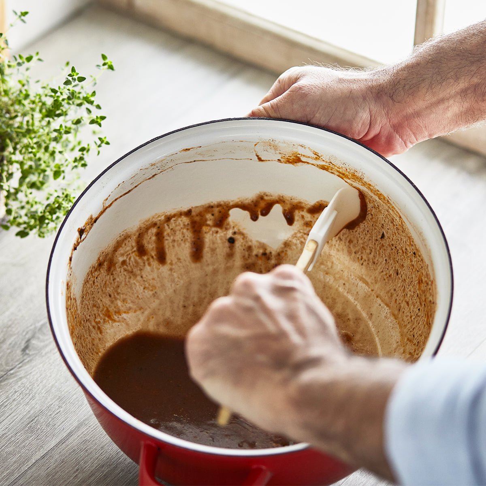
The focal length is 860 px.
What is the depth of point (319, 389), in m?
0.399
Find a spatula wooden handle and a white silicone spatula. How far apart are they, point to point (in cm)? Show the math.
Spatula wooden handle: at (303, 267), depth ~ 55.3 cm
White silicone spatula: at (318, 240), depth ~ 57.3 cm
Difference across the image ~ 2.1 cm
Depth difference = 57.3 - 55.3 = 2.0 cm
Straight-line distance = sqrt(difference across the image**2 + depth difference**2) = sqrt(2.1**2 + 2.0**2) = 2.9 cm
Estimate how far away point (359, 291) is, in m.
0.641
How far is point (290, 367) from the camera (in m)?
0.411
